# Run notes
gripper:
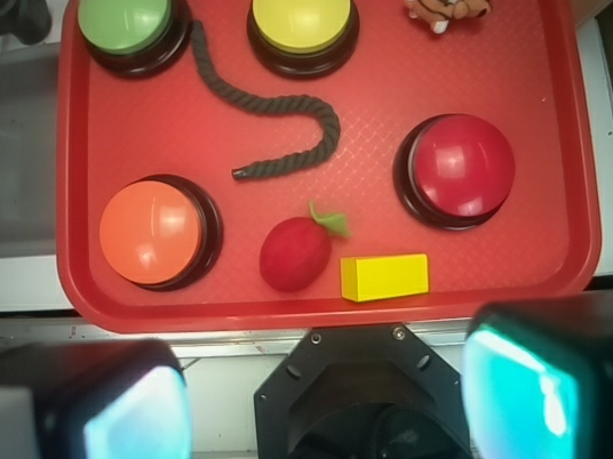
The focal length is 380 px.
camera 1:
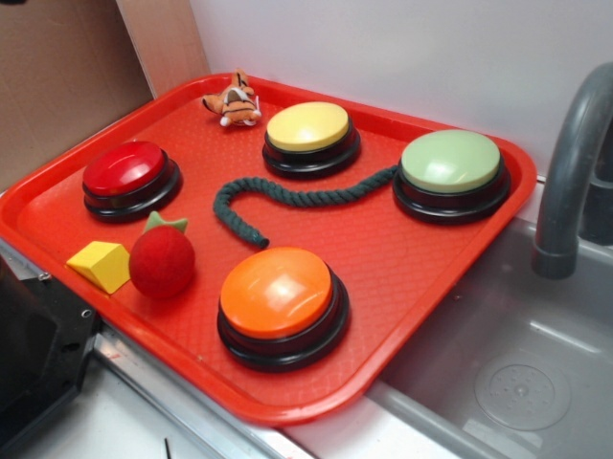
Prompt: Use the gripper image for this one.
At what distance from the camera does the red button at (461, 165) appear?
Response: approx. 10.1 inches

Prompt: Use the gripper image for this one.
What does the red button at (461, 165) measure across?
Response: approx. 3.0 inches

